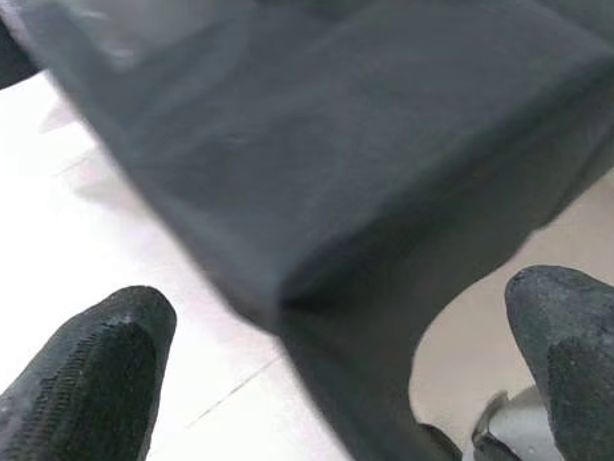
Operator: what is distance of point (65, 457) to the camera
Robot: 6.2 centimeters.
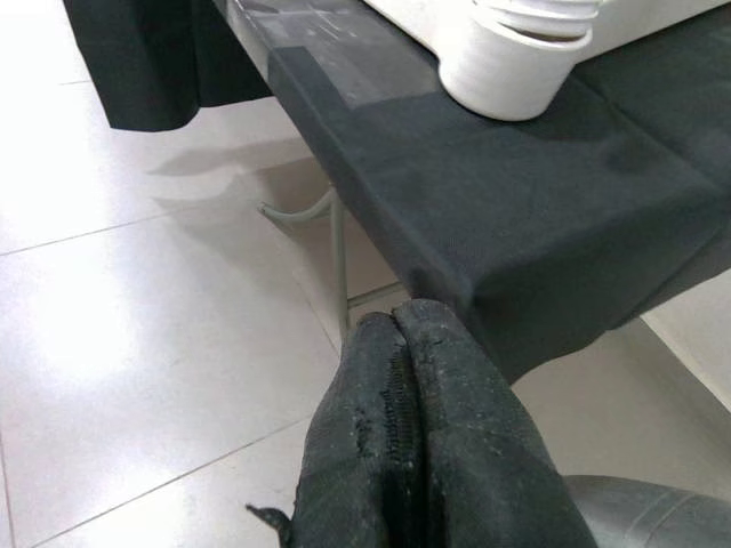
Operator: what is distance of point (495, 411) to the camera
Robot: 6.3 centimeters.
